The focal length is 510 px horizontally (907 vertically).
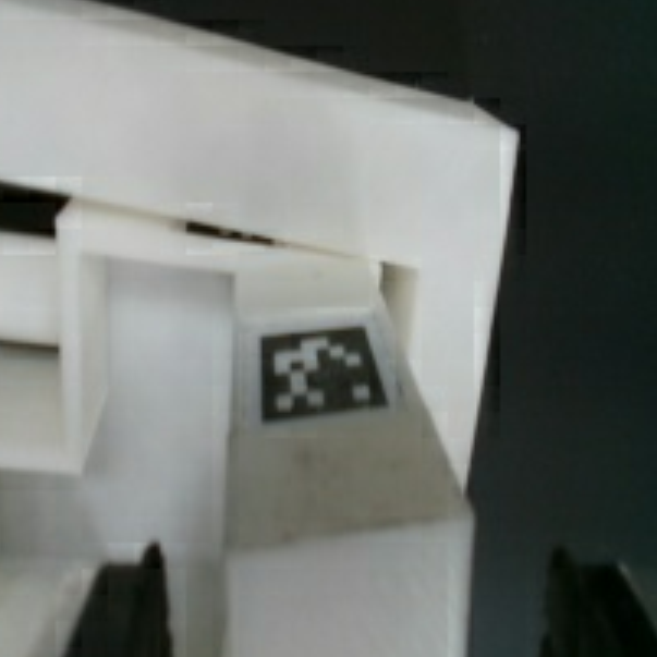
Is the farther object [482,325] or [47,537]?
[47,537]

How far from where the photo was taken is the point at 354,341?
0.093 metres

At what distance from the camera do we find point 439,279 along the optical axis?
0.120 m

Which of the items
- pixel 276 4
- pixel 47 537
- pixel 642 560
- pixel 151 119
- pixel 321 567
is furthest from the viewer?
pixel 642 560

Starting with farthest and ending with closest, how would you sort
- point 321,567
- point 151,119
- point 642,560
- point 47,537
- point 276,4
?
1. point 642,560
2. point 47,537
3. point 276,4
4. point 151,119
5. point 321,567

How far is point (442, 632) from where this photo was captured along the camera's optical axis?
6.3 cm

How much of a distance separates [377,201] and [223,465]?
0.070 m

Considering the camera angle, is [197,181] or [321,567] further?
[197,181]

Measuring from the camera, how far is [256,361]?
0.291 feet

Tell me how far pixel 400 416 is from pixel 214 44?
0.205ft

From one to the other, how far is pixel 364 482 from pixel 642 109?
0.130 m

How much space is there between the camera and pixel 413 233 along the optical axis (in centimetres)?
11.7

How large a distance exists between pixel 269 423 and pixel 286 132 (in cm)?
4.5

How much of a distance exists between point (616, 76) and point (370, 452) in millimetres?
119

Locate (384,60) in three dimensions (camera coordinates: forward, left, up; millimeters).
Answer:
(138, -15, 40)

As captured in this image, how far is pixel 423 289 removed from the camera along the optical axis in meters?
0.120

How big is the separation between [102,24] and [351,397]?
0.211 ft

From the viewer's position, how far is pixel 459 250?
11.9 cm

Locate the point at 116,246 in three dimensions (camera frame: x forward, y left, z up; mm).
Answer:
(111, 46, 10)

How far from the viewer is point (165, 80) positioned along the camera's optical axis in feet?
0.338

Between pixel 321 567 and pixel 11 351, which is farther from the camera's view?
pixel 11 351

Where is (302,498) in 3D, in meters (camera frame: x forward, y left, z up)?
(0.064, 0.003, -0.012)

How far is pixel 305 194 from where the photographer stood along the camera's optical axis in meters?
0.112
